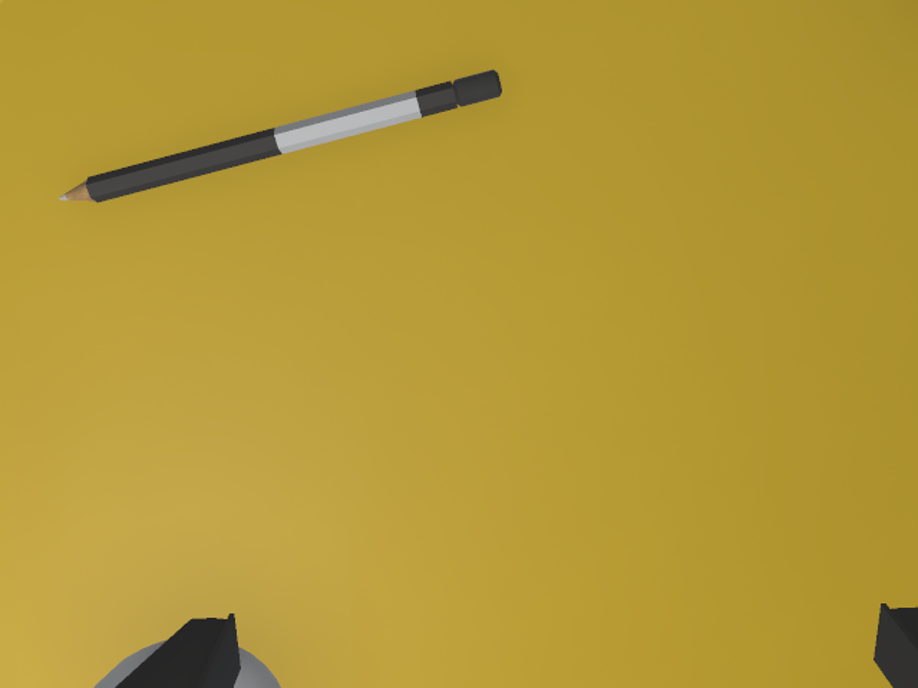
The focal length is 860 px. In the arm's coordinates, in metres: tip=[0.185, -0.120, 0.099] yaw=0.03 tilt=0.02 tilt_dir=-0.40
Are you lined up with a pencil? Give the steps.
Pencil: pixel (289, 138)
Spot straight below the gripper: (502, 345)
Offset right in the image ≈ -0.057 m
Offset up in the image ≈ 0.063 m
Image right, in the arm's axes = (cos(yaw), sin(yaw)) = (cos(0.03), sin(0.03)) = (1.000, 0.030)
Image up, in the arm's axes = (-sin(yaw), cos(yaw)) = (-0.030, 1.000)
Move = offset right × image right + offset up × image up = -0.057 × (1.000, 0.030) + 0.063 × (-0.030, 1.000) = (-0.059, 0.061) m
Target = tip + move = (0.185, -0.120) + (-0.059, 0.061) = (0.126, -0.059) m
Length of the move = √((-0.059)² + 0.061²) = 0.085 m
Lined up (within 0.02 m)? 0.085 ≥ 0.02, so no
